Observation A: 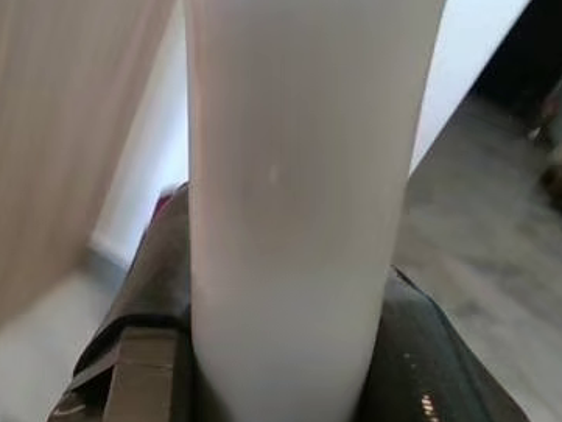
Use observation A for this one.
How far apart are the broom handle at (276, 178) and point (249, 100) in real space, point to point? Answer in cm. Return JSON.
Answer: {"result_cm": 0.8}
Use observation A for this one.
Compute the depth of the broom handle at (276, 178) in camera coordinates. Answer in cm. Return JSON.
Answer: {"result_cm": 5.8}
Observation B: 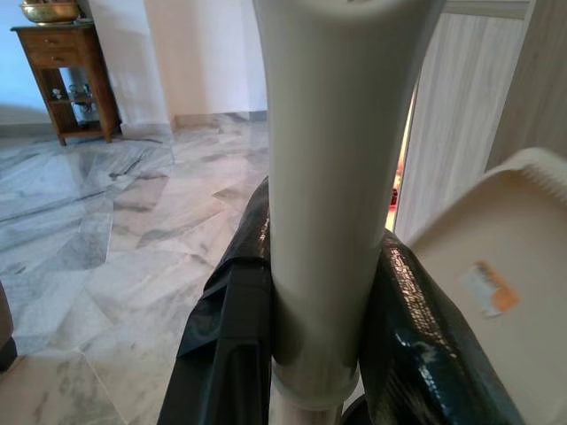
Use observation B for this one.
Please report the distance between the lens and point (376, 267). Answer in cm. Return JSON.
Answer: {"result_cm": 6.5}
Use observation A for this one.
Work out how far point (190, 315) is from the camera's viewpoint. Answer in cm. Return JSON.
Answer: {"result_cm": 6.9}
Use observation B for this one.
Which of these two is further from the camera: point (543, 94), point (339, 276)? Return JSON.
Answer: {"result": "point (543, 94)"}
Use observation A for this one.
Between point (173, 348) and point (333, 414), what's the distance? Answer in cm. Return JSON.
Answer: {"result_cm": 1.9}
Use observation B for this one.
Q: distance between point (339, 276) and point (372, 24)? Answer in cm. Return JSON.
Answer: {"result_cm": 4.2}
